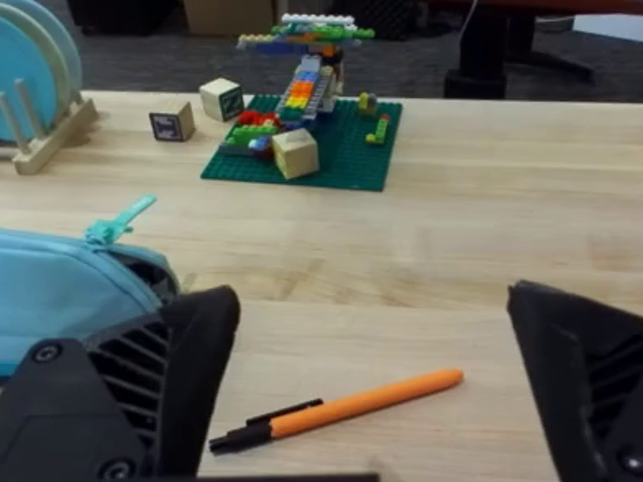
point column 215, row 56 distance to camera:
125.1 inches
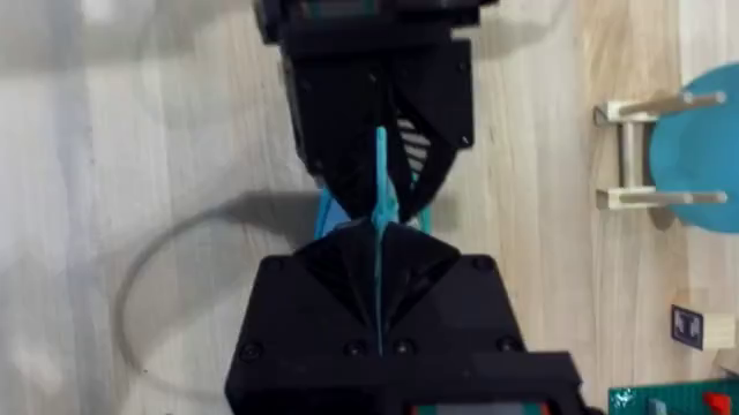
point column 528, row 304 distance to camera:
13.3 inches
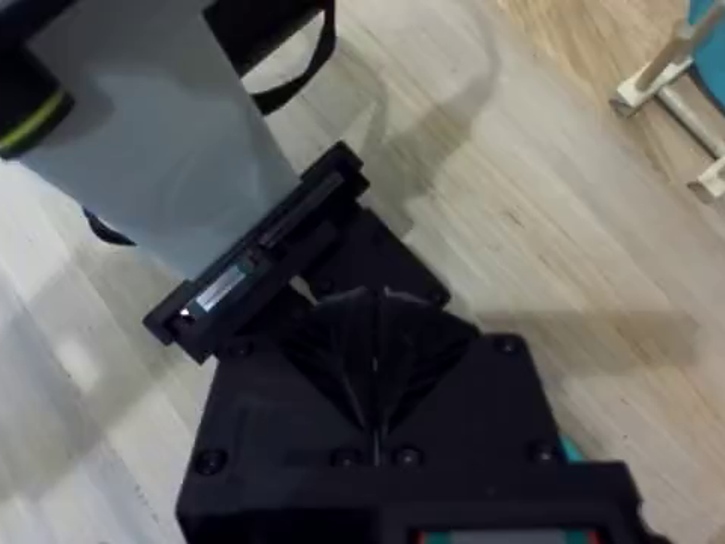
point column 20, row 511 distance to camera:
14.0 inches
